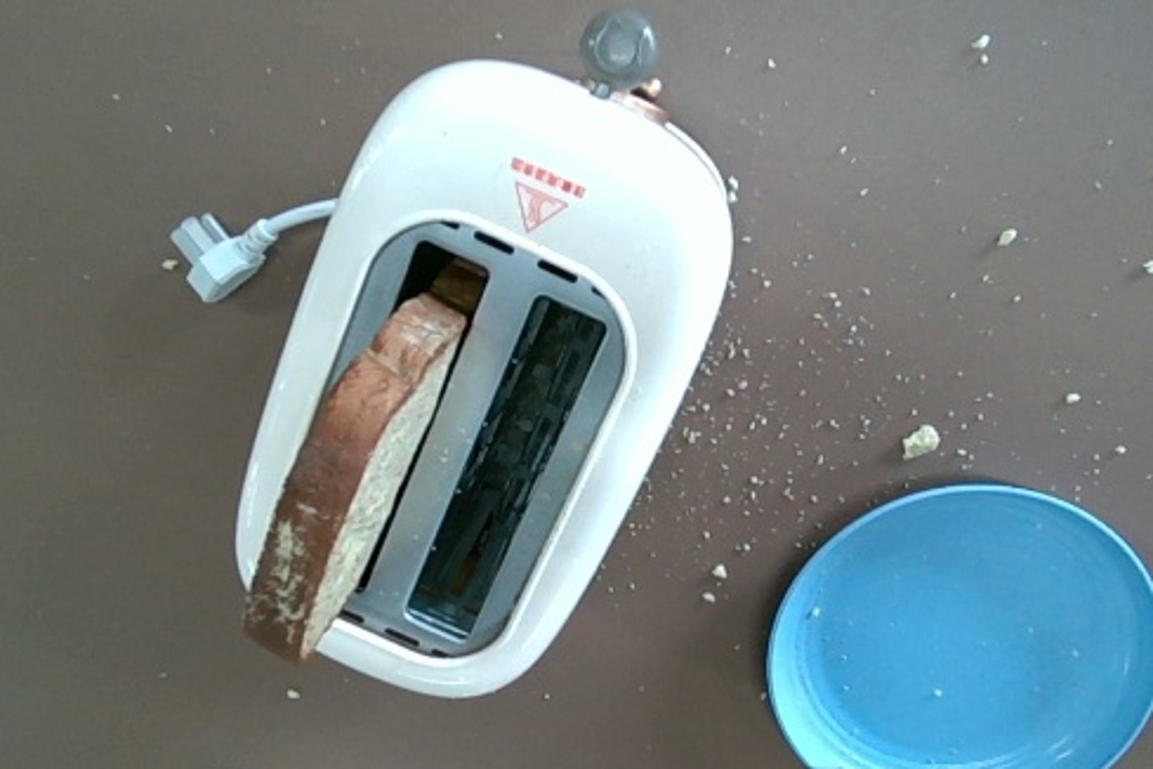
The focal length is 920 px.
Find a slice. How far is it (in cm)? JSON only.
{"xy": [376, 416], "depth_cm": 24.2}
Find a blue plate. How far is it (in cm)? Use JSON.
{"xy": [972, 640], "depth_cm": 48.0}
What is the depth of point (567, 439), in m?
0.305
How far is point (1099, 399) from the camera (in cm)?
44.1
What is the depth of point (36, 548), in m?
0.521
